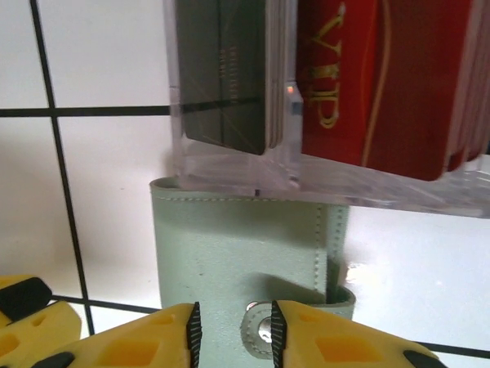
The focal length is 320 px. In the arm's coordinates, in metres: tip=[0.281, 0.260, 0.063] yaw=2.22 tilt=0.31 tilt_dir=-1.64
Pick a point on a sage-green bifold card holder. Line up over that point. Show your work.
Sage-green bifold card holder: at (234, 253)
Where the gripper would land: (255, 264)
Offset right in the image ≈ -0.008 m
Offset up in the image ≈ 0.005 m
Image right, in the arm's axes = (cos(yaw), sin(yaw)) = (cos(2.22), sin(2.22)) = (-0.605, 0.797)
Image up, in the arm's axes = (-sin(yaw), cos(yaw)) = (-0.797, -0.605)
Move = offset right * image right + offset up * image up = -0.008 * (-0.605, 0.797) + 0.005 * (-0.797, -0.605) = (0.001, -0.009) m
Target = tip + move = (0.281, 0.260) + (0.001, -0.009) = (0.282, 0.251) m
Length of the move = sqrt(0.001^2 + (-0.009)^2) = 0.009 m
Lined up before the move (within 0.02 m)? 0.009 < 0.02, so yes
